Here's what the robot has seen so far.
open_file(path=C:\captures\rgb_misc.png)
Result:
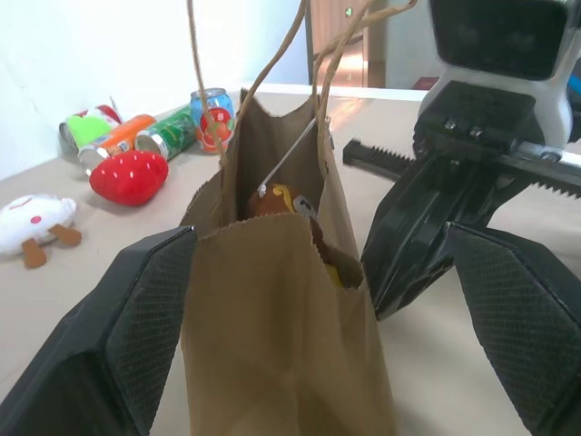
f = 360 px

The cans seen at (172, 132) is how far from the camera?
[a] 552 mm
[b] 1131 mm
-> a
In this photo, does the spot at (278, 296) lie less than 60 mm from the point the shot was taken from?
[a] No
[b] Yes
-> a
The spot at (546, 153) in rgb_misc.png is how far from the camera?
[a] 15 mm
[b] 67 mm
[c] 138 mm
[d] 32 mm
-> c
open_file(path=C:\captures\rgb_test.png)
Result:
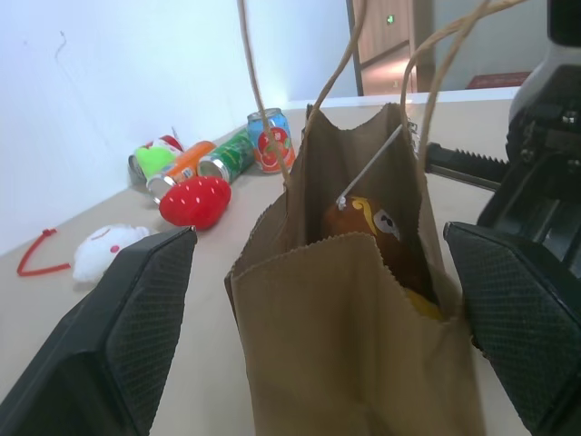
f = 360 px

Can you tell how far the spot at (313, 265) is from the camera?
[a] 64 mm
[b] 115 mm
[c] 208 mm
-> b
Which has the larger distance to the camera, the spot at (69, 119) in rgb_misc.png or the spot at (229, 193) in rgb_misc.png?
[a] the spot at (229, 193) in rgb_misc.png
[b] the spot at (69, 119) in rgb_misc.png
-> b
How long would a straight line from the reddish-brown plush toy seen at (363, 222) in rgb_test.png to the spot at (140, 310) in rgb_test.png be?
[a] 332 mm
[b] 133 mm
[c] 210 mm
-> b
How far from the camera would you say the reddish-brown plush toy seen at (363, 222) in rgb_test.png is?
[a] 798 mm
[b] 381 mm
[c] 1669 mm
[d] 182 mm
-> d
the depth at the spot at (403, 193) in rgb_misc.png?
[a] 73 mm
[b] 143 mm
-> b
